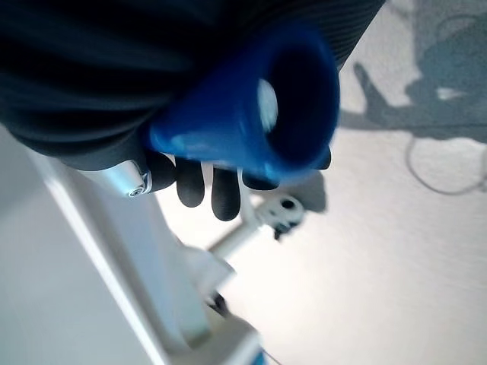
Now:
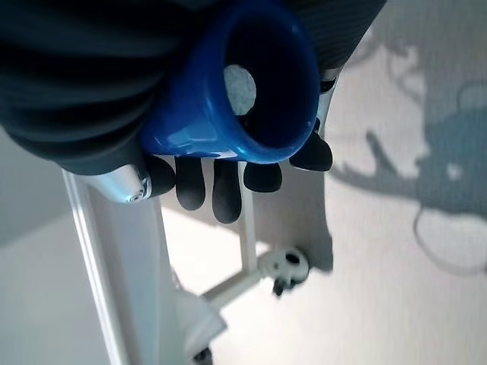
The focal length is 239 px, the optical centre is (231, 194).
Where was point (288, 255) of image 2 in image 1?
[282, 203]
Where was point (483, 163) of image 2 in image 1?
[473, 79]
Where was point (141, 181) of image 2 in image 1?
on the gripper
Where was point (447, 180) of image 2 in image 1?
[437, 101]
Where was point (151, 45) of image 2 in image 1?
on the gripper
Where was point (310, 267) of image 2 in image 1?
[305, 210]
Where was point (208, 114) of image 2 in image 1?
on the gripper
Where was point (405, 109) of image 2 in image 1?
[393, 30]
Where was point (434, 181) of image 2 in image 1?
[424, 105]
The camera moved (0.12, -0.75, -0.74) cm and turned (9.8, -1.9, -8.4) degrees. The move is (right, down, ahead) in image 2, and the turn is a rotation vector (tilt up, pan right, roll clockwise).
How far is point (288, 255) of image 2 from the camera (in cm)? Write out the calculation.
Same point in image 1: (282, 203)
Lens distortion: small
Without the rotation = (282, 203) rotated by (-9.8, 1.9, 8.4) degrees = (287, 253)
Parallax in y = 253 - 255 = -2 px, too small to triangulate
Depth by eye ≈ 62.9 cm
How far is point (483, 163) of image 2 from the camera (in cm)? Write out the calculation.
Same point in image 1: (473, 79)
Lens distortion: small
Without the rotation = (473, 79) rotated by (-9.8, 1.9, 8.4) degrees = (487, 158)
Parallax in y = 158 - 163 = -5 px, too small to triangulate
Depth by eye ≈ 38.3 cm
